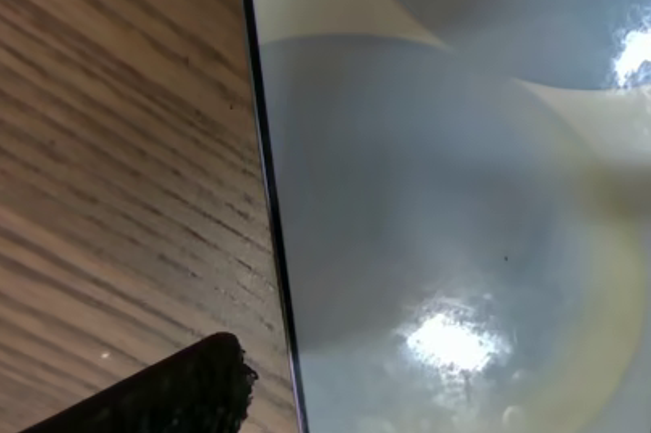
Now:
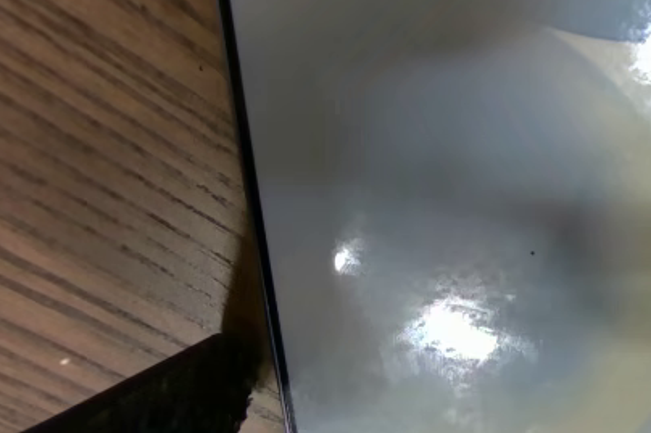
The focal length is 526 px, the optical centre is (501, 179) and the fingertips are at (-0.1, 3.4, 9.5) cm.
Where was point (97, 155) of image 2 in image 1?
[142, 178]
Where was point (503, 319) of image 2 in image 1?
[482, 315]
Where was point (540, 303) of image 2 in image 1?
[513, 298]
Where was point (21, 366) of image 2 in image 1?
[67, 359]
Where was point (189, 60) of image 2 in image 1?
[222, 101]
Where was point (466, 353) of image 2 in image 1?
[452, 344]
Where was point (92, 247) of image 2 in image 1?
[134, 255]
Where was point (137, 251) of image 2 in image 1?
[173, 259]
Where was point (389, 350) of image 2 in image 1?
[386, 343]
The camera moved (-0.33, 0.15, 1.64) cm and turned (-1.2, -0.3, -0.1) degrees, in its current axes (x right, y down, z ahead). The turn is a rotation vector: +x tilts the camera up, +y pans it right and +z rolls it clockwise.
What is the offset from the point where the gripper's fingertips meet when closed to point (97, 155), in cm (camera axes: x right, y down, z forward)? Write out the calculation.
In image 1: (142, 178)
Lens distortion: small
Corrected for the turn = (142, 178) rotated by (1.2, 0.3, 0.1) degrees = (146, 166)
Shift in x = 146 - 97 = 49 px
Pixels from centre = 146 - 501 = -355 px
Depth = (focal length * move right - pixels from centre * move ahead) / shift = (526 * (-0.33) - (-355) * 1.64) / 49 = (-173.58 - (-582.2)) / 49 = 408.62 / 49 = 8.3 cm
Right of the camera = (x - centre x) * depth / focal length = (97 - 501) * 8.3 / 526 = -6.4 cm
Down from the camera = (y - centre y) * depth / focal length = (155 - 179) * 8.3 / 526 = -0.4 cm
From the fingertips = (right, down, depth) - fingertips = (-6.4, -0.4, 8.3) - (-0.1, 3.4, 9.5) = (-6.3, -3.8, -1.2) cm
Is that point where the fingertips would close? no
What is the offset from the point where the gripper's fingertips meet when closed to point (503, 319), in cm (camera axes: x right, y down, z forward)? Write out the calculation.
In image 1: (482, 315)
Lens distortion: small
Corrected for the turn = (482, 315) rotated by (1.2, 0.3, 0.1) degrees = (485, 303)
Shift in x = 485 - 503 = -18 px
Pixels from centre = 485 - 501 = -16 px
Depth = (focal length * move right - pixels from centre * move ahead) / shift = (526 * (-0.33) - (-16) * 1.64) / (-18) = (-173.58 - (-26.24)) / (-18) = -147.34 / (-18) = 8.2 cm
Right of the camera = (x - centre x) * depth / focal length = (503 - 501) * 8.2 / 526 = 0.0 cm
Down from the camera = (y - centre y) * depth / focal length = (319 - 179) * 8.2 / 526 = 2.2 cm
From the fingertips = (right, down, depth) - fingertips = (0.0, 2.2, 8.2) - (-0.1, 3.4, 9.5) = (0.1, -1.2, -1.3) cm
Is that point where the fingertips would close? maybe
